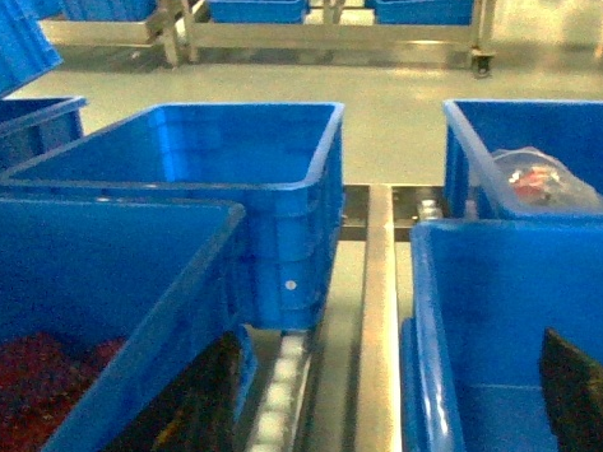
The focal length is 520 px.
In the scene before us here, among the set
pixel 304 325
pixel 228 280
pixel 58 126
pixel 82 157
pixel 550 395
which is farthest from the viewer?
pixel 58 126

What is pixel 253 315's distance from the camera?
0.541 metres

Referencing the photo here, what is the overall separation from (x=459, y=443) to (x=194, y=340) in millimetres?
204

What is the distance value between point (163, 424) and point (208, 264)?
0.936ft

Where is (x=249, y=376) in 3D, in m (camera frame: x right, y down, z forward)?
(-0.048, 0.140, 0.479)

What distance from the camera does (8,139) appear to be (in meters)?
0.757

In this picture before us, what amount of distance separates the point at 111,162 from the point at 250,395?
404mm

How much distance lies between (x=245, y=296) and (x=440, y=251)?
0.722ft

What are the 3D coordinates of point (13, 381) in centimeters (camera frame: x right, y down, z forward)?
(-24.4, 13.3, 45.4)

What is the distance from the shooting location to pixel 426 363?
0.245 meters

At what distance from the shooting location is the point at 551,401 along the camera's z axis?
3.79 inches

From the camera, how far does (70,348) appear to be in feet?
1.763

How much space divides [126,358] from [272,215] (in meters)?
0.244

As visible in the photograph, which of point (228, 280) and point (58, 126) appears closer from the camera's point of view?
point (228, 280)

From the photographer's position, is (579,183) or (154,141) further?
(154,141)

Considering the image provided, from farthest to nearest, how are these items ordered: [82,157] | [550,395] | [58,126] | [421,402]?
[58,126]
[82,157]
[421,402]
[550,395]

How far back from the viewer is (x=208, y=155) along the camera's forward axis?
0.901m

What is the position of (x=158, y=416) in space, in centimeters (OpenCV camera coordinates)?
(-2.1, 2.9, 7.8)

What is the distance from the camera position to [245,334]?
0.491 metres

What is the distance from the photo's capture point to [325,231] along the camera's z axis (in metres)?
0.618

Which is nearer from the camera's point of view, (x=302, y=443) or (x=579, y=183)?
(x=302, y=443)

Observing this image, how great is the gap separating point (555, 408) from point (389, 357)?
45.3cm

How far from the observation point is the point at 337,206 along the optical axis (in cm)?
76.4
